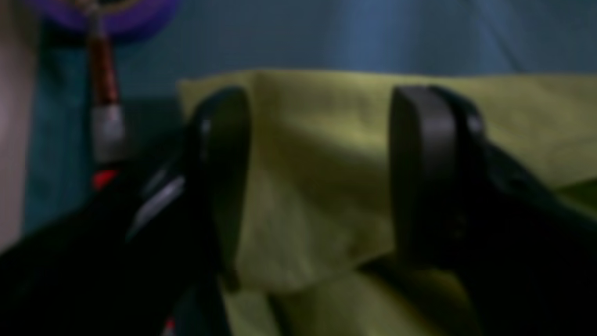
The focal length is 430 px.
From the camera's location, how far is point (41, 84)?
6.16 inches

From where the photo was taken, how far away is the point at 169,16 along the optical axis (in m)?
0.156

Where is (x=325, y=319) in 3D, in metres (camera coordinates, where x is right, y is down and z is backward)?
(0.010, 0.051, -0.144)

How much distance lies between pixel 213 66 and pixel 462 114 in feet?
0.349

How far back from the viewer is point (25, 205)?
0.154 m

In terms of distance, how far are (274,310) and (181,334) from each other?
0.122ft

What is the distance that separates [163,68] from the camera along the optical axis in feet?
0.531

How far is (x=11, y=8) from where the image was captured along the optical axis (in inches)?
6.29

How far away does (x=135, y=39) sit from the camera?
157 millimetres

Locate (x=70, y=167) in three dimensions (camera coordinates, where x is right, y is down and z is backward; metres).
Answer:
(-0.079, 0.000, -0.155)

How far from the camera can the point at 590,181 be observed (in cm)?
15.1

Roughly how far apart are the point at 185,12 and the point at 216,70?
0.024 m

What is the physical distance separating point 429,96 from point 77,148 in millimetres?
125

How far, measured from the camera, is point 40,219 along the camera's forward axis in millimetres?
153

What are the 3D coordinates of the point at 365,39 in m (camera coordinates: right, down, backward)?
(0.026, -0.050, -0.164)

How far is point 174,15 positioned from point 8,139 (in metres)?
0.073

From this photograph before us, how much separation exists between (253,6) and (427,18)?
69 millimetres

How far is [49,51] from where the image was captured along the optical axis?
15.7 centimetres
